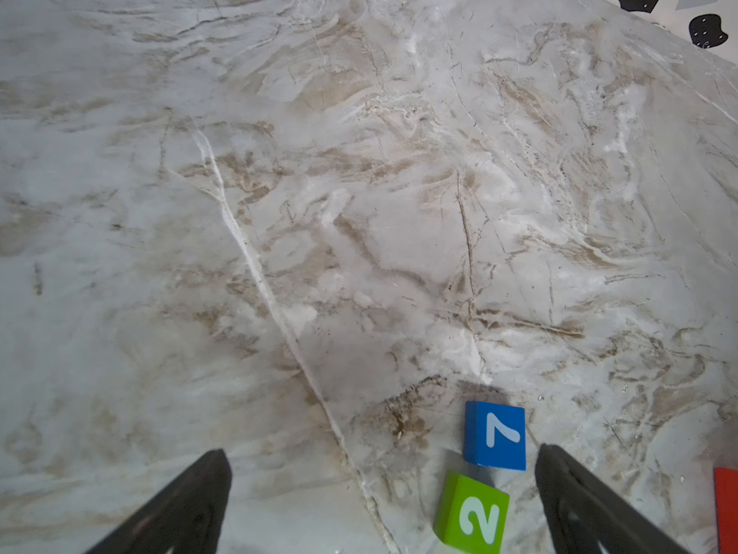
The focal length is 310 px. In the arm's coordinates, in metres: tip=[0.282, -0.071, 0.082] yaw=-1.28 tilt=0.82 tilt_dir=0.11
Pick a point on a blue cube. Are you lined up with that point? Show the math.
Blue cube: at (493, 422)
Spot straight below the gripper: (353, 444)
Offset right in the image ≈ 0.075 m
Offset up in the image ≈ 0.010 m
Image right, in the arm's axes = (cos(yaw), sin(yaw)) = (cos(-1.28), sin(-1.28)) = (0.287, -0.958)
Image up, in the arm's axes = (-sin(yaw), cos(yaw)) = (0.958, 0.287)
Move = offset right × image right + offset up × image up = 0.075 × (0.287, -0.958) + 0.010 × (0.958, 0.287) = (0.031, -0.069) m
Target = tip + move = (0.282, -0.071) + (0.031, -0.069) = (0.313, -0.140) m
Distance to move = √(0.031² + (-0.069)²) = 0.076 m
Lined up (within 0.02 m)? 0.076 ≥ 0.02, so no
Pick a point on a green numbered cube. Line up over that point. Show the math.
Green numbered cube: at (469, 526)
Spot straight below the gripper: (353, 444)
Offset right in the image ≈ 0.057 m
Offset up in the image ≈ -0.034 m
Image right, in the arm's axes = (cos(yaw), sin(yaw)) = (cos(-1.28), sin(-1.28)) = (0.287, -0.958)
Image up, in the arm's axes = (-sin(yaw), cos(yaw)) = (0.958, 0.287)
Move = offset right × image right + offset up × image up = 0.057 × (0.287, -0.958) + (-0.034) × (0.958, 0.287) = (-0.016, -0.064) m
Target = tip + move = (0.282, -0.071) + (-0.016, -0.064) = (0.266, -0.135) m
Distance to move = √((-0.016)² + (-0.064)²) = 0.066 m
Lined up already (within 0.02 m)? 0.066 ≥ 0.02, so no
